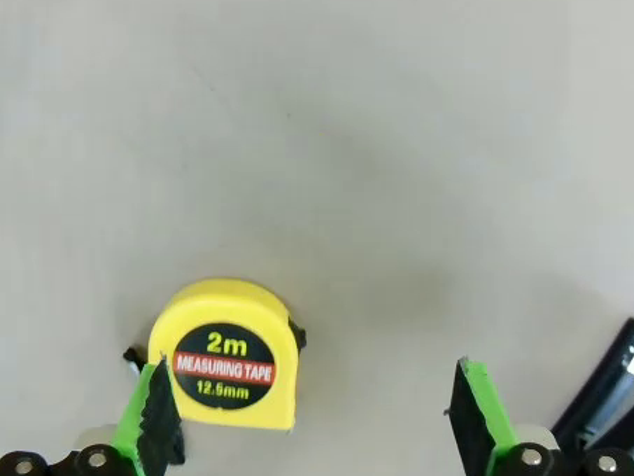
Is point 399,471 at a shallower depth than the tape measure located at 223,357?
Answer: nope
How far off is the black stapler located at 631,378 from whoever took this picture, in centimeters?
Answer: around 21.4 centimeters
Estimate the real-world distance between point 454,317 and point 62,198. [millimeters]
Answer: around 170 millimeters
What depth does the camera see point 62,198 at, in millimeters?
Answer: around 186 millimeters
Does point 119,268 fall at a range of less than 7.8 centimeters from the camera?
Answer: nope
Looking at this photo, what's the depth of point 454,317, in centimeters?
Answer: around 21.0 centimeters
